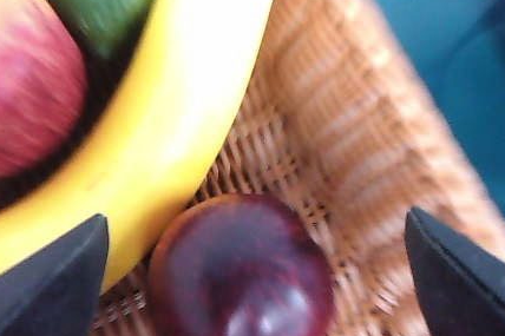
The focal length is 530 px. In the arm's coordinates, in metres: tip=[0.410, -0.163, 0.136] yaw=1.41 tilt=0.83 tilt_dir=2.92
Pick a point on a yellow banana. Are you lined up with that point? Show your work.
Yellow banana: at (179, 85)
Where the gripper would land, going straight down: (255, 256)
Error right in the image ≈ -0.025 m
Error up in the image ≈ 0.059 m
Image right, in the arm's axes = (cos(yaw), sin(yaw)) = (cos(1.41), sin(1.41)) = (0.160, 0.987)
Image up, in the arm's axes = (-sin(yaw), cos(yaw)) = (-0.987, 0.160)
Move = error right · image right + error up · image up = -0.025 · (0.160, 0.987) + 0.059 · (-0.987, 0.160) = (-0.062, -0.015) m
Goal = tip + move = (0.410, -0.163) + (-0.062, -0.015) = (0.348, -0.178) m
Distance to move = √((-0.062)² + (-0.015)²) = 0.064 m
Lined up (within 0.02 m)? 0.064 ≥ 0.02, so no
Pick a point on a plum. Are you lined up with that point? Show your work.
Plum: at (240, 285)
Where the gripper would land, going straight down: (255, 256)
Error right in the image ≈ -0.004 m
Error up in the image ≈ -0.009 m
Image right, in the arm's axes = (cos(yaw), sin(yaw)) = (cos(1.41), sin(1.41)) = (0.160, 0.987)
Image up, in the arm's axes = (-sin(yaw), cos(yaw)) = (-0.987, 0.160)
Move = error right · image right + error up · image up = -0.004 · (0.160, 0.987) + (-0.009) · (-0.987, 0.160) = (0.008, -0.005) m
Goal = tip + move = (0.410, -0.163) + (0.008, -0.005) = (0.418, -0.168) m
Distance to move = √(0.008² + (-0.005)²) = 0.009 m
Lined up (within 0.02 m)? 0.009 < 0.02, so yes
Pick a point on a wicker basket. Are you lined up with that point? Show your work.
Wicker basket: at (345, 120)
Where the gripper would land, going straight down: (255, 256)
Error right in the image ≈ 0.037 m
Error up in the image ≈ 0.055 m
Image right, in the arm's axes = (cos(yaw), sin(yaw)) = (cos(1.41), sin(1.41)) = (0.160, 0.987)
Image up, in the arm's axes = (-sin(yaw), cos(yaw)) = (-0.987, 0.160)
Move = error right · image right + error up · image up = 0.037 · (0.160, 0.987) + 0.055 · (-0.987, 0.160) = (-0.048, 0.045) m
Goal = tip + move = (0.410, -0.163) + (-0.048, 0.045) = (0.362, -0.118) m
Distance to move = √((-0.048)² + 0.045²) = 0.066 m
Lined up (within 0.02 m)? 0.066 ≥ 0.02, so no
